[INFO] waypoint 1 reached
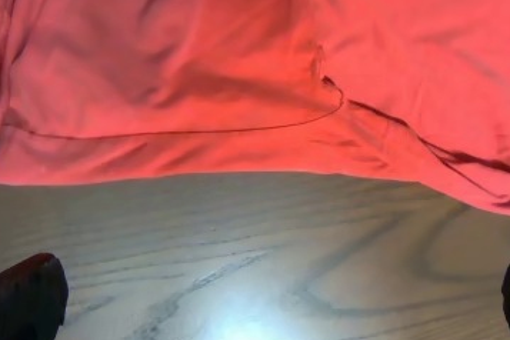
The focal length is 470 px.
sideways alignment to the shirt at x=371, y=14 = Right: 6.5 centimeters
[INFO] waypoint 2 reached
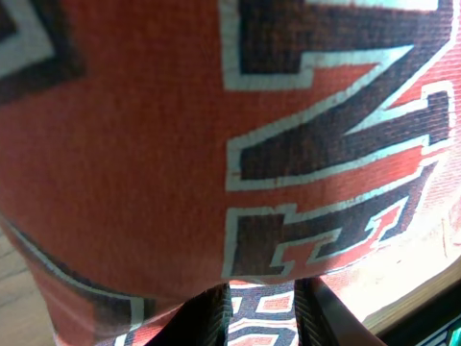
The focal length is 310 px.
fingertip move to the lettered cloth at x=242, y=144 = Left: 0.3 centimeters, up: 5.2 centimeters and back: 1.7 centimeters
